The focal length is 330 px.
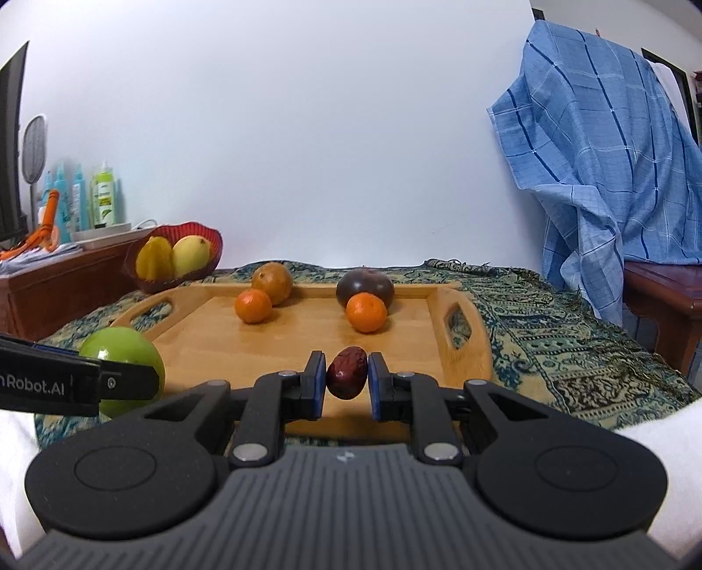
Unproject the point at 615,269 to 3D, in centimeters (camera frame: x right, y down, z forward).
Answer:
(49.3, -1.9, 45.2)

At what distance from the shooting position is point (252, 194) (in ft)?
2.56

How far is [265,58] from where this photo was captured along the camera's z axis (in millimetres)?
688

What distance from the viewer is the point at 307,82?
0.70 meters

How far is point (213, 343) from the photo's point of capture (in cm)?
31.2

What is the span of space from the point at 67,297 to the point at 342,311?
0.53 m

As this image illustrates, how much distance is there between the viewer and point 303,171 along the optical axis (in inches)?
29.74

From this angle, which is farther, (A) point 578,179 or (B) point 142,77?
(B) point 142,77

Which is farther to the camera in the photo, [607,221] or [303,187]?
[303,187]

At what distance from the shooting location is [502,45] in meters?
0.61

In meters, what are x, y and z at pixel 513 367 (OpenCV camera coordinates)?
(0.147, 0.077, 0.257)

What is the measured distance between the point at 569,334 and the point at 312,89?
74.2cm

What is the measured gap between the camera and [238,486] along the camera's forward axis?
46 mm

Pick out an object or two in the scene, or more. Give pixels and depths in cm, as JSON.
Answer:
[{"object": "dried red date", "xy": [348, 373], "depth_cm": 13.1}, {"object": "blue checked fabric", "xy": [614, 176], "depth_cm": 51.6}]

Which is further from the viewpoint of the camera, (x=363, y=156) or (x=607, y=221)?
(x=363, y=156)

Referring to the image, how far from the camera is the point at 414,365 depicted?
26.2 centimetres

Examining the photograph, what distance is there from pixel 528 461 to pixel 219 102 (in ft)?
3.04

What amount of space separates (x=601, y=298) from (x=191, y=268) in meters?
0.77
